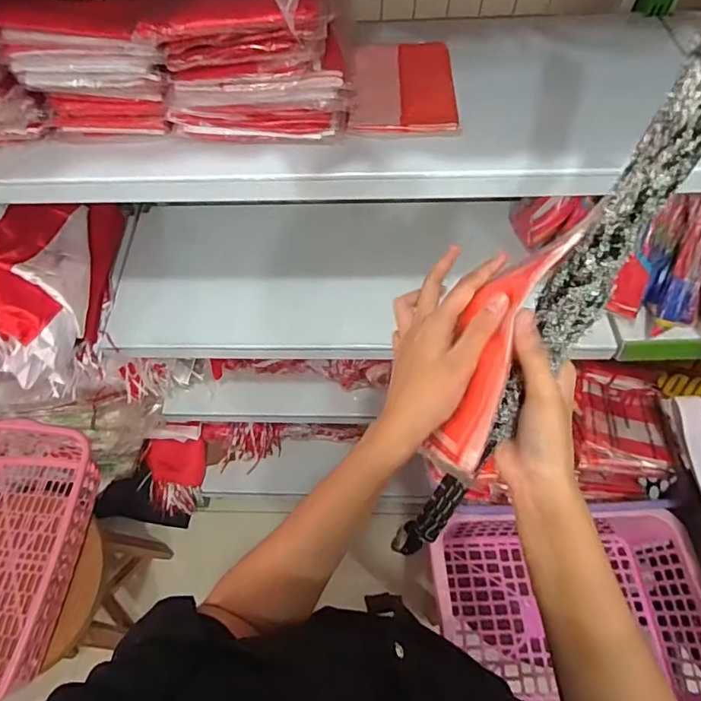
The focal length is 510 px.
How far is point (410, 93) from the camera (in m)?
0.648
